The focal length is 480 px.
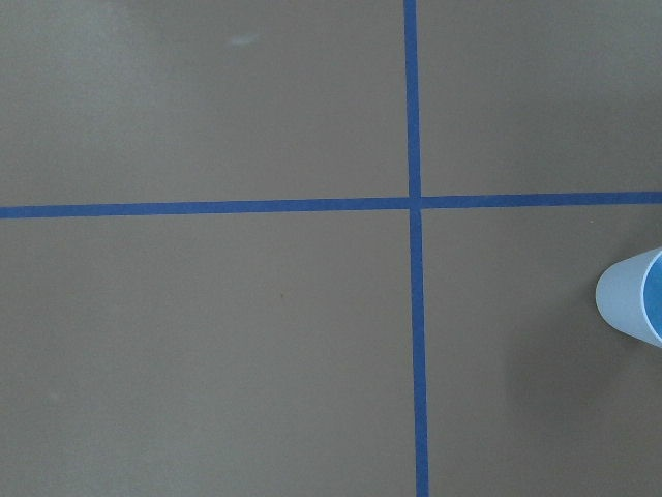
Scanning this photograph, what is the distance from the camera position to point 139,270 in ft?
1.327

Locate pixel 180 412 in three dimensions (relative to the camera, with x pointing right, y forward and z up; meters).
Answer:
(-0.125, 0.399, -0.135)

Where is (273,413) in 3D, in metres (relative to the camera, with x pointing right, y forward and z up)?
(-0.047, 0.396, -0.134)

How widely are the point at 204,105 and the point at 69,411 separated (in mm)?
282

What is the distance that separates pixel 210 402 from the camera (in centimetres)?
39.8

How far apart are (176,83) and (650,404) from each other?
1.541 ft

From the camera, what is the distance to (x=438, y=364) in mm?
392

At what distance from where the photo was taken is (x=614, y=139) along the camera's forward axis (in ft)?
1.281

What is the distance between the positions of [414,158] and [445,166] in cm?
2.6

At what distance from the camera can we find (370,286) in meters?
0.396

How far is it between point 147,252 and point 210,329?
85 millimetres

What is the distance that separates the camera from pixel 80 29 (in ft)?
1.357

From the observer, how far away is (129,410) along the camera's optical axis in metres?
0.401

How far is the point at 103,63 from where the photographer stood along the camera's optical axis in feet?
1.350

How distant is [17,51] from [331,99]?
0.278m

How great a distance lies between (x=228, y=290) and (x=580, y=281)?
0.289 m

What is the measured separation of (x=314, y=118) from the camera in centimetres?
40.2

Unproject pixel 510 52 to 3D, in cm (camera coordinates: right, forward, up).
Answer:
(14.9, 39.7, 16.4)
